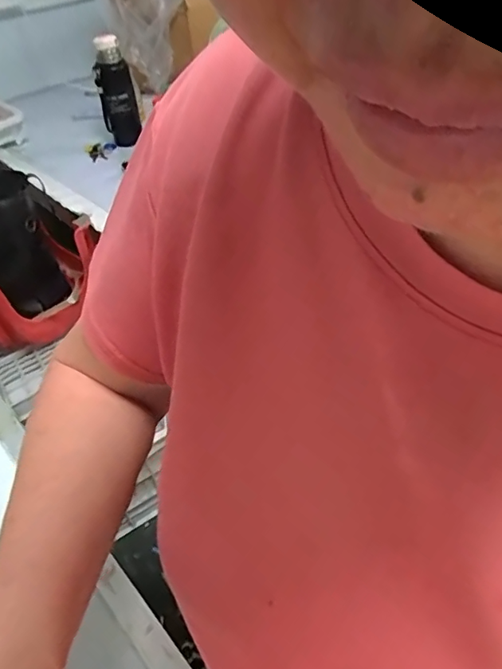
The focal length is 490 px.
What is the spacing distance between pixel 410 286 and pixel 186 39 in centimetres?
133.4

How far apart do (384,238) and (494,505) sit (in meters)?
0.098

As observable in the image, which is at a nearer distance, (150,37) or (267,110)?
(267,110)

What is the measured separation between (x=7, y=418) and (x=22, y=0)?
4.748ft

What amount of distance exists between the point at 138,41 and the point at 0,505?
1269 mm

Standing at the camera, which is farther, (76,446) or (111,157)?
(111,157)

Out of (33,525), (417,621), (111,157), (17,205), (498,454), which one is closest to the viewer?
(498,454)

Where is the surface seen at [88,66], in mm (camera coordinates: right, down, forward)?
(-633, -1047, 1926)

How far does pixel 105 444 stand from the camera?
32.0cm

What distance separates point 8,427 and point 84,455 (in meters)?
0.347

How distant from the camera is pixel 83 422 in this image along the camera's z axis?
1.059 feet

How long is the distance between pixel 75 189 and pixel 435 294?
0.996 meters

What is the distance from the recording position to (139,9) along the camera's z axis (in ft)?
4.320

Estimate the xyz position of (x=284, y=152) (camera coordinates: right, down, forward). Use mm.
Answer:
(14, -73, 197)

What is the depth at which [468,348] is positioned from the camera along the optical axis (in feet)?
0.532

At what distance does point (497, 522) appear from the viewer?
16.6 centimetres

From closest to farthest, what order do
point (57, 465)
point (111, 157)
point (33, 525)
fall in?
point (33, 525), point (57, 465), point (111, 157)

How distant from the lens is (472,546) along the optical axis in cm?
17.0

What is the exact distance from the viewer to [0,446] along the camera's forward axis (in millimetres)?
576

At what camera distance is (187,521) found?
0.774 feet

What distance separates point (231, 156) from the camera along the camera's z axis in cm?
21.1

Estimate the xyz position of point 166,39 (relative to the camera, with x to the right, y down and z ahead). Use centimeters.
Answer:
(-22.0, -76.6, 128.0)

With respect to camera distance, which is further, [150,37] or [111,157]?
[150,37]
